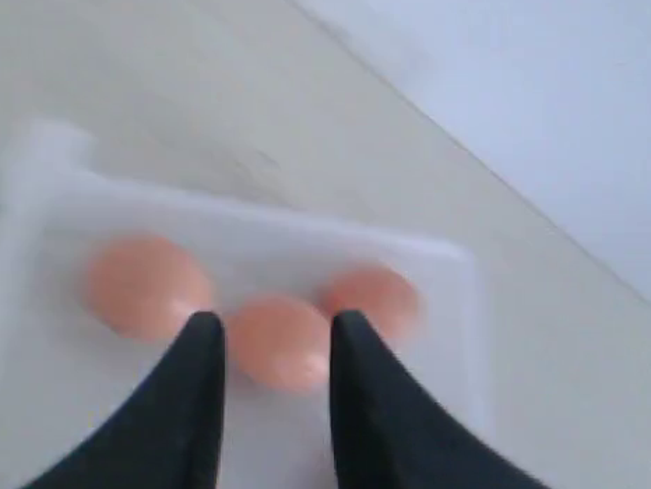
the brown egg near (144, 287) left/right of gripper = left
the brown egg near (144, 287) along-axis offset from the fingertips = 14.6 cm
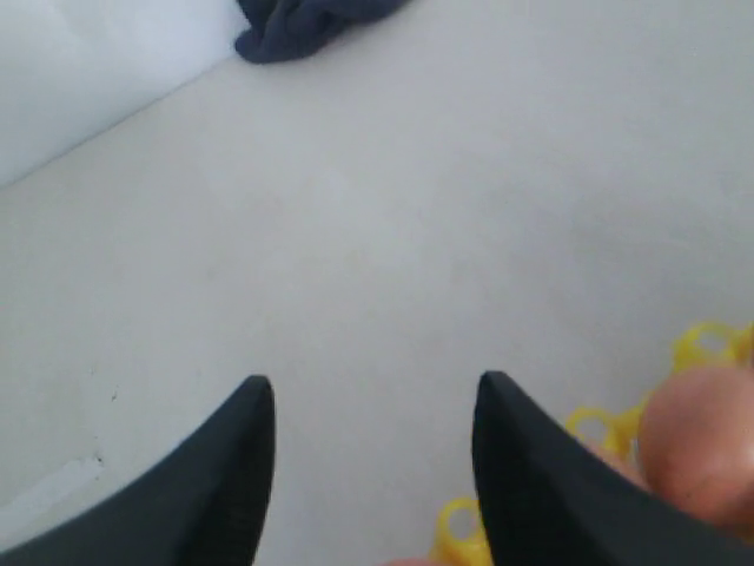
the brown egg near (698, 419) left/right of gripper = right
the brown egg near (698, 419) along-axis offset from the fingertips = 2.9 cm
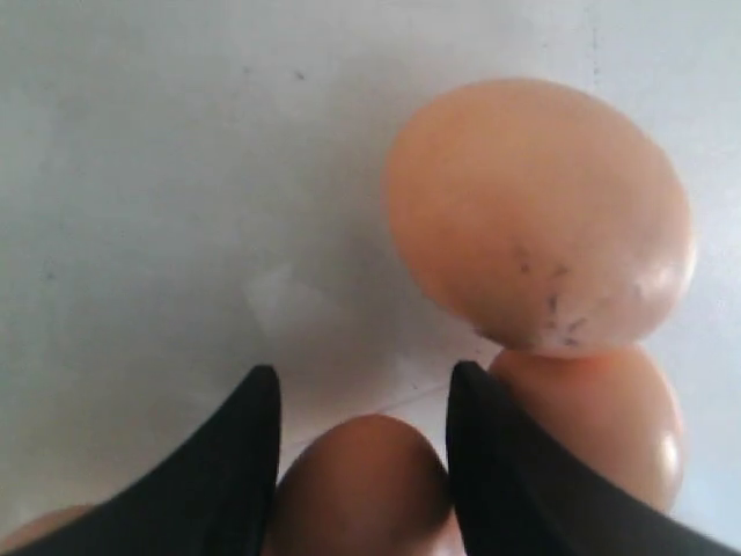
the brown egg near (538, 214) left/right of gripper = right
